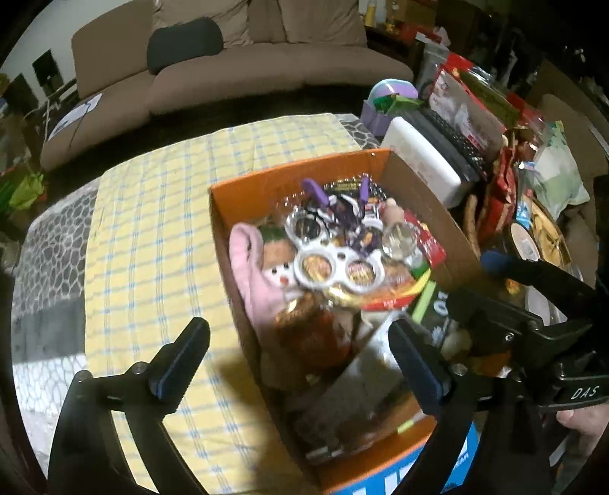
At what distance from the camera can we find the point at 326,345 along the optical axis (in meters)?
0.176

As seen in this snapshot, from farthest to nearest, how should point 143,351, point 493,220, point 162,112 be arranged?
point 162,112 > point 493,220 > point 143,351

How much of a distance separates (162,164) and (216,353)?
0.350m

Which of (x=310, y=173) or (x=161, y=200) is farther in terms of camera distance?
(x=161, y=200)

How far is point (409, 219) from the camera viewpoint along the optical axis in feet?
0.866

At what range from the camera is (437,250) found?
243 mm

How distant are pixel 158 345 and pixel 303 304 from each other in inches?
7.40

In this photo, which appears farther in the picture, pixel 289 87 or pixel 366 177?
pixel 289 87

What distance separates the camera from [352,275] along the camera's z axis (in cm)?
22.0

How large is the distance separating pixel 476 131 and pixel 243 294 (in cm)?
43.2

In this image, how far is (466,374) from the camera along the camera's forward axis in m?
0.062

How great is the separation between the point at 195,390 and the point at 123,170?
1.414ft

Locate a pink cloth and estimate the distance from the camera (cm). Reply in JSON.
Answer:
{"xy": [247, 262], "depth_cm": 22.5}

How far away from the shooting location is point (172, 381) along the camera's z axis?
0.070 m

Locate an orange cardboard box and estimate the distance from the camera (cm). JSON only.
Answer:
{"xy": [300, 171], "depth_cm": 25.5}

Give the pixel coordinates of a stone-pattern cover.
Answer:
(49,243)

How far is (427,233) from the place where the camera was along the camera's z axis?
25.7 cm

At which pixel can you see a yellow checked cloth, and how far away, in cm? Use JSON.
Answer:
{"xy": [159, 229], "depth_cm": 30.3}

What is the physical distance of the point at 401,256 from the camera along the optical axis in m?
0.230

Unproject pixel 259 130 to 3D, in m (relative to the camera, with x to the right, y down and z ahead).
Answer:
(-0.079, -0.244, 0.417)

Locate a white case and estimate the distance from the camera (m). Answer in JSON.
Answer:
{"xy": [422, 159], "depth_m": 0.308}

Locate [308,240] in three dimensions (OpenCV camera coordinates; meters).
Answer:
(0.009, -0.013, 0.231)

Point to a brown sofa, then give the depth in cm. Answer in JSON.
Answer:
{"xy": [235, 61], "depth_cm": 69.8}
